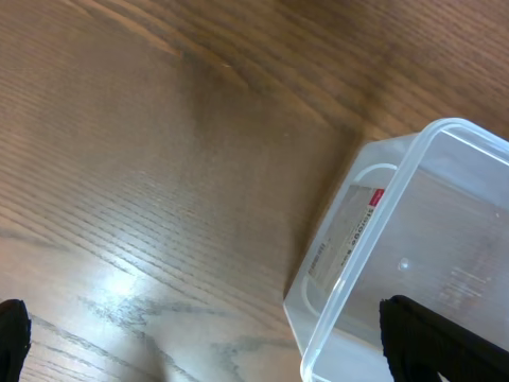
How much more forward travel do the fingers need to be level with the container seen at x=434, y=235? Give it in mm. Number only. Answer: 187
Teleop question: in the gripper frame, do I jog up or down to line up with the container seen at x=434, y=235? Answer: down
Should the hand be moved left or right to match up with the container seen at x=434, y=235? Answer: right
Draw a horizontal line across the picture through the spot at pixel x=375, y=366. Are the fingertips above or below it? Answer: above
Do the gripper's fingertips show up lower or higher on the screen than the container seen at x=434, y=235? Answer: lower
